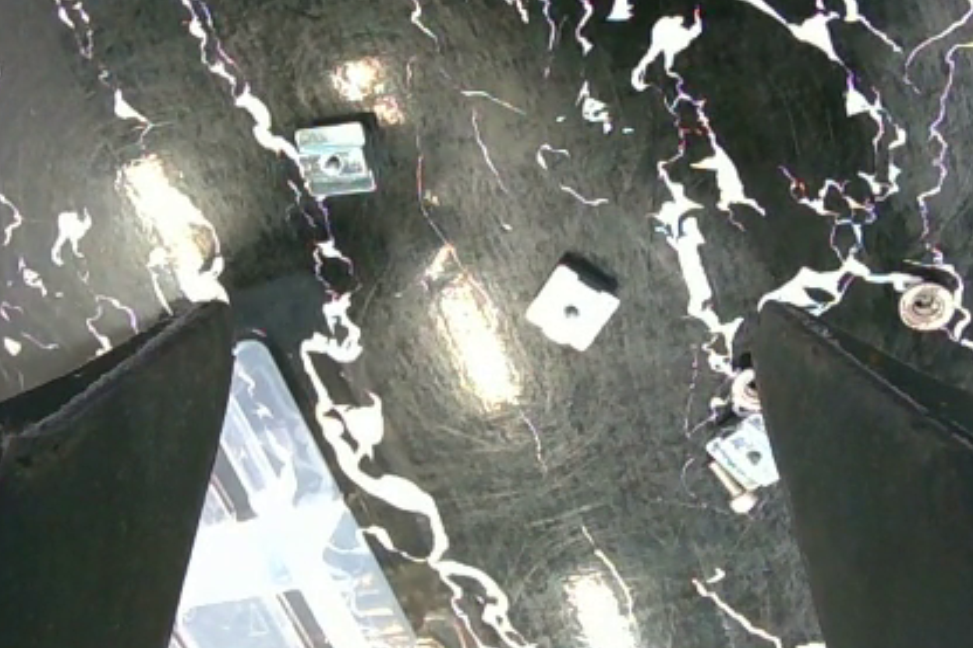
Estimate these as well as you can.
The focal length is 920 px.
### Which way should a wrist camera swing, right or left, to re-center its view from the square plate nut located at (333, 150) to the small screw located at (925, 307)?
A) left
B) right
B)

### Looking at the front of a transparency of this image, is the square plate nut located at (333, 150) on the right or left of the small screw located at (925, 307)?
A) right
B) left
B)

